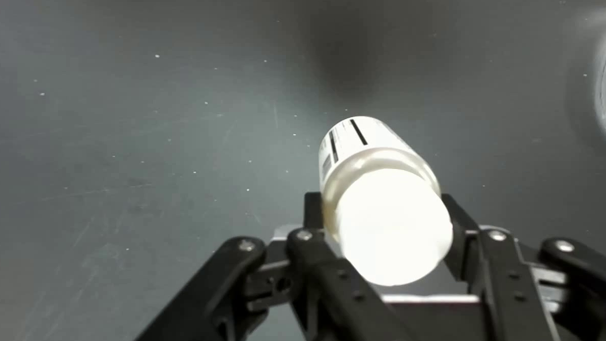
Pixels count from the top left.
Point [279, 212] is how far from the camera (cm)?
Maybe 39.4 centimetres.

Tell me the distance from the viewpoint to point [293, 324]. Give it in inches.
I'd estimate 17.1 inches.

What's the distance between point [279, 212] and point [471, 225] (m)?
I'd say 0.275 metres.

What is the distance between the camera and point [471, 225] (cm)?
Maybe 13.4 centimetres.

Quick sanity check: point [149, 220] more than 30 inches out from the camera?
No.

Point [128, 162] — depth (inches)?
It's roughly 15.0 inches from the lens.

